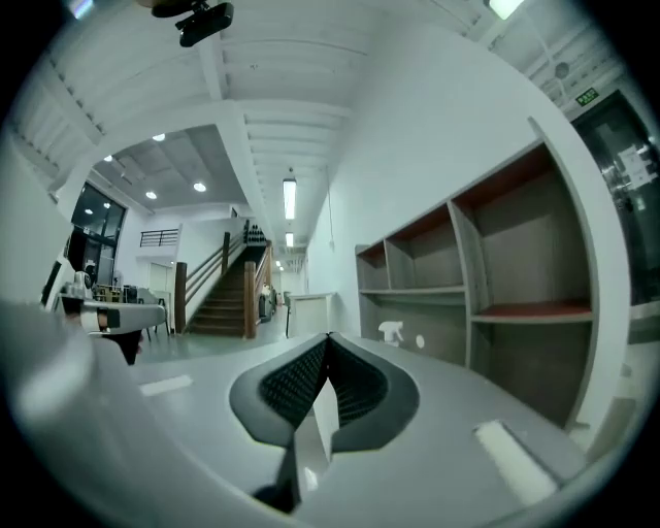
> Find which of pixel column 260, row 276 and pixel column 334, row 277 lies farther from the camera.
pixel column 260, row 276
> Can you tell how far pixel column 328, row 257 is from the camera? (in m) Roughly is fine.
2.2 m
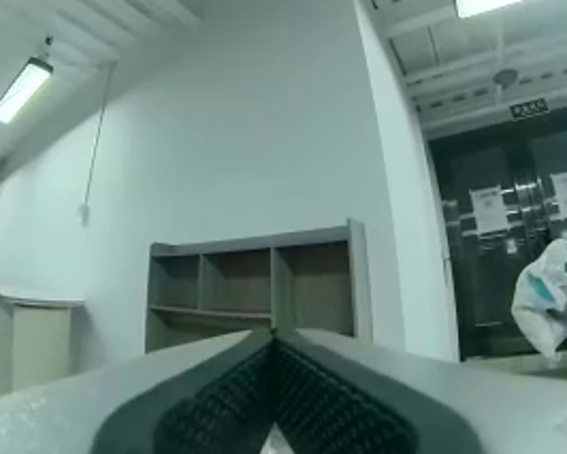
> Find which of pixel column 184, row 18 and pixel column 224, row 131 lies farther from the camera.
pixel column 184, row 18
> Can you tell how far pixel column 416, row 69 is from the camera? (in m) Roughly is fine.
2.4 m
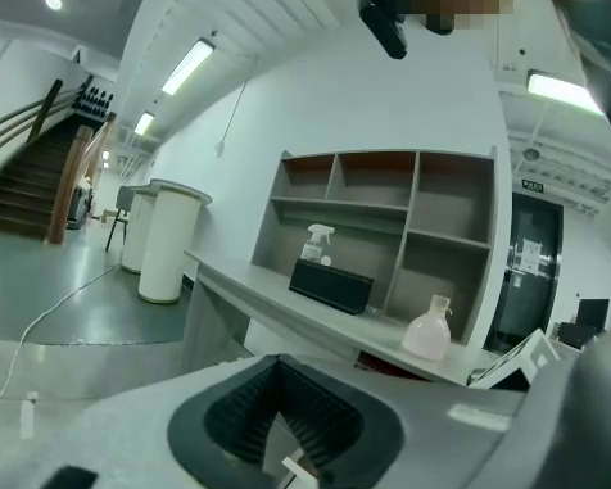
> Find which of pixel column 116, row 140 and pixel column 139, row 367 lies farther from the camera.
pixel column 116, row 140
> Can you tell how far pixel column 161, row 105 is from the camera? (in m) Roughly is fine.
2.5 m
